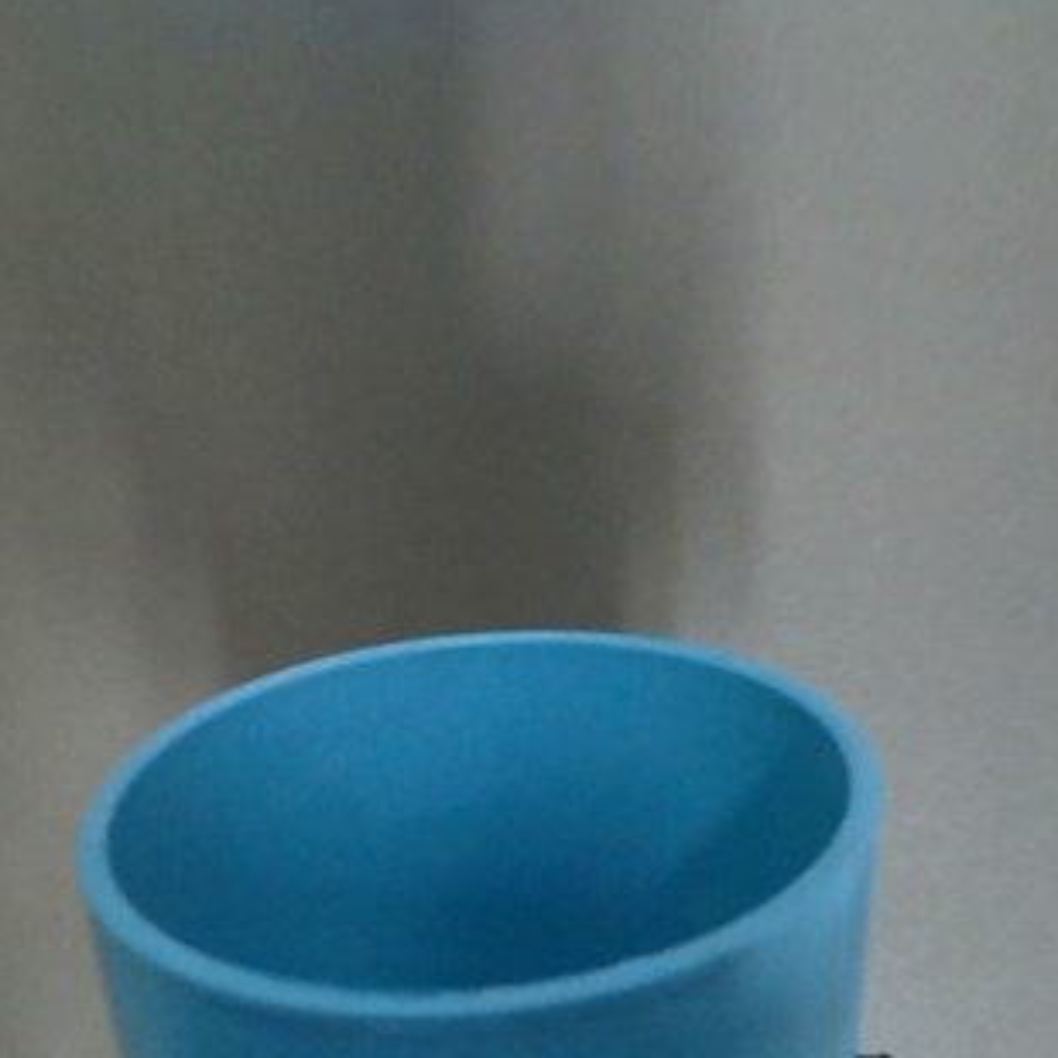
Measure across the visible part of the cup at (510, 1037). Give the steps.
Actual size ≈ 7.3 cm
Endpoints: (118, 1037), (854, 1037)
Size in pixels = 854 - 118 = 736 px
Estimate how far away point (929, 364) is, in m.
0.214
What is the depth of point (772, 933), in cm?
12.0
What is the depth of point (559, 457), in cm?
21.4
